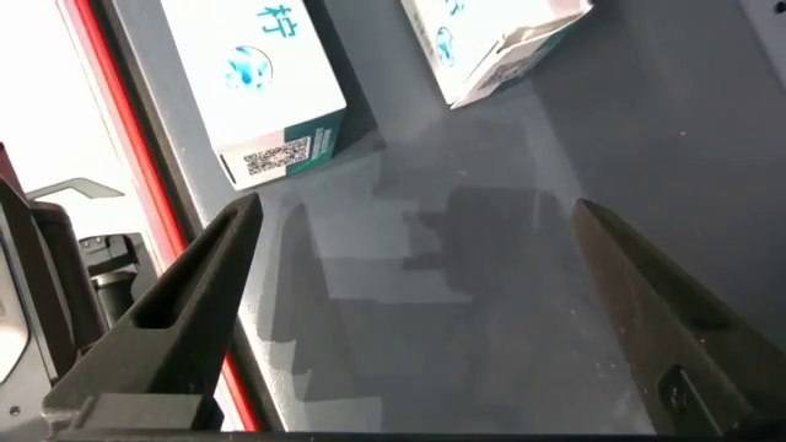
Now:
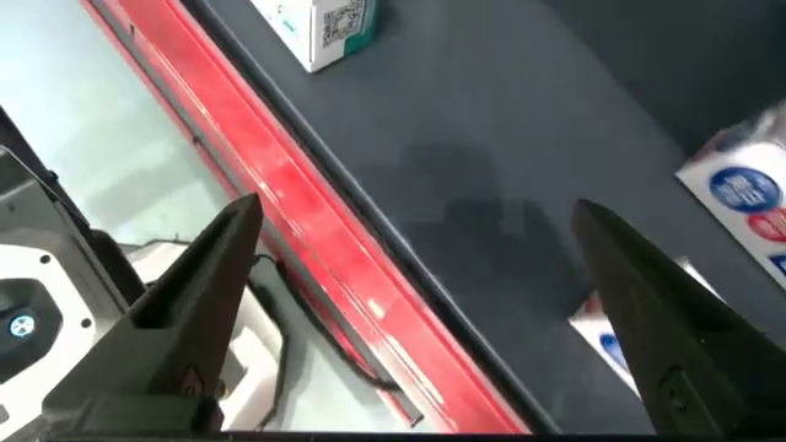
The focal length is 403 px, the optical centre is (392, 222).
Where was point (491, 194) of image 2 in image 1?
[416, 395]
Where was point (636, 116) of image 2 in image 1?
hidden
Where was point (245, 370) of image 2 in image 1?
hidden
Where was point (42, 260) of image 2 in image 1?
out of view
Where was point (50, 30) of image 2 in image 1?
out of view
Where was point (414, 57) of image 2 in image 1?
[378, 192]
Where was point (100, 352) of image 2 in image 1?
on the gripper
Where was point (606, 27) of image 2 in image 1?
[629, 201]
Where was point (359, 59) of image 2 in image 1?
[307, 181]
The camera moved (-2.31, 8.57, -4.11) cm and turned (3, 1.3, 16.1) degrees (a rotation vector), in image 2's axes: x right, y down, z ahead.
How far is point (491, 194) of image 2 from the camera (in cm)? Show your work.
In image 1: (416, 395)
Lens distortion: small
Corrected for the turn = (416, 395) rotated by (-3, -1.3, -16.1) degrees = (458, 407)
Shift in y = 407 - 194 = 213 px
Pixels from centre = 407 - 222 = 185 px
Depth = (focal length * move down - pixels from centre * move ahead) / shift = (403 * 8.57 - 185 * (-4.11)) / 213 = (3453.71 - (-760.35)) / 213 = 4214.06 / 213 = 19.8 cm
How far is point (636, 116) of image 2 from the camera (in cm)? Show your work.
In image 1: hidden, so can't triangulate
Estimated depth ~ 22.6 cm
